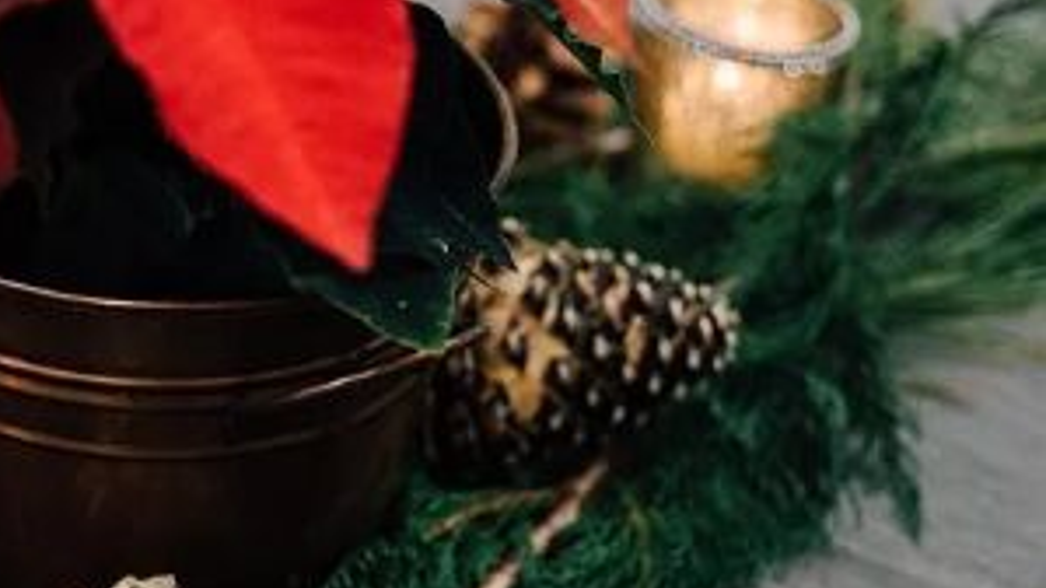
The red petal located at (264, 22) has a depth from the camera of 0.691 m.
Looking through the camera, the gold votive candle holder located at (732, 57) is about 1.103 m away.
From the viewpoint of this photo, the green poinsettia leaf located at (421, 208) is 0.796 m away.
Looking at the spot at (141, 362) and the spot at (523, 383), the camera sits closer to the spot at (141, 362).
